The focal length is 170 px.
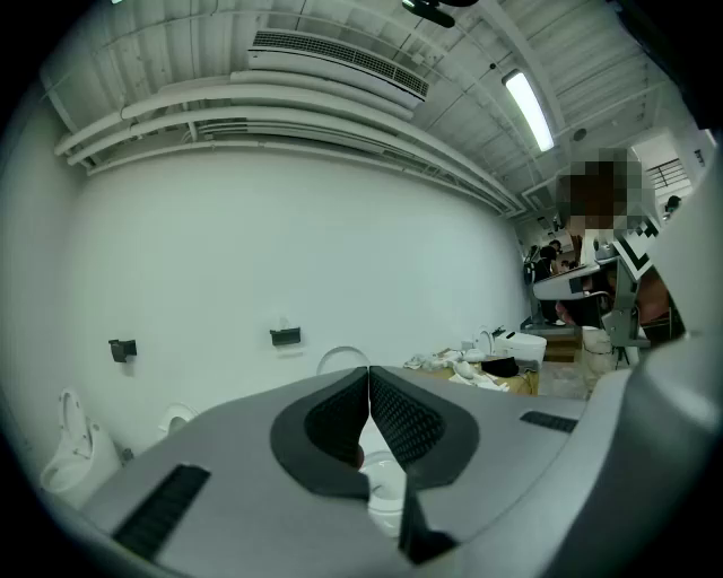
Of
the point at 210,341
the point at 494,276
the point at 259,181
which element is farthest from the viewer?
the point at 494,276

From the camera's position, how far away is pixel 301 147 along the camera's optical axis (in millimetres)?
1007

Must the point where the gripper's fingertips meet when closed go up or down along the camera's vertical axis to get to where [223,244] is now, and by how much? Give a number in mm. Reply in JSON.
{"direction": "up", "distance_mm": 309}

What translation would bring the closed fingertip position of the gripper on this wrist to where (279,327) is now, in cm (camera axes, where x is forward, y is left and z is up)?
(76.5, 47.0, -17.3)

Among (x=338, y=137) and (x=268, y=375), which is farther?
(x=338, y=137)

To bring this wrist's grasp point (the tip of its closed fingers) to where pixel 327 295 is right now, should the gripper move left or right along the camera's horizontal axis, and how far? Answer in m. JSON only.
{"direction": "left", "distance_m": 0.240}

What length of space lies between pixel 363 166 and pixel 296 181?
61.4 cm

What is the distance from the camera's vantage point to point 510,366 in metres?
0.881

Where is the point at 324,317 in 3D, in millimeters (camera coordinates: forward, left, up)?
(1052, 243, -195)

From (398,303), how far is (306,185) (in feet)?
3.625

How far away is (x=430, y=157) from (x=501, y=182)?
60.80 inches

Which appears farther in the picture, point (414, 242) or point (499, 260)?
point (499, 260)

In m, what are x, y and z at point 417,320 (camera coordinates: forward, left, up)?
(1.345, -0.442, -0.271)

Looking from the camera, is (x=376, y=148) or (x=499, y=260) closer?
(x=376, y=148)

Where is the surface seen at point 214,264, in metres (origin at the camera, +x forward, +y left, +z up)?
(0.809, 0.872, 0.131)

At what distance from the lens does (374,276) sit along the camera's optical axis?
122.8 cm

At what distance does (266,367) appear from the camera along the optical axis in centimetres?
87.2

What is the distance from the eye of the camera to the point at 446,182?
1594 millimetres

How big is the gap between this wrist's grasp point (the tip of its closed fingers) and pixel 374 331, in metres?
1.103

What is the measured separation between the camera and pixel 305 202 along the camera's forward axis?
1.077 m

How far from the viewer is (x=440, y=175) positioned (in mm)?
1572

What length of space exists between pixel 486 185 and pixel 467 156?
474mm

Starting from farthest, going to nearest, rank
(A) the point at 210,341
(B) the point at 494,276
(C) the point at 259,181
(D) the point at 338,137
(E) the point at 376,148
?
(B) the point at 494,276
(E) the point at 376,148
(D) the point at 338,137
(C) the point at 259,181
(A) the point at 210,341

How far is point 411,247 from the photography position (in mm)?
1407

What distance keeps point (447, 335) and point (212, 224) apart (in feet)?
6.652

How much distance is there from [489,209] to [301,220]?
2.855 meters

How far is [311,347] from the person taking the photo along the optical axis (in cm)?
99.8
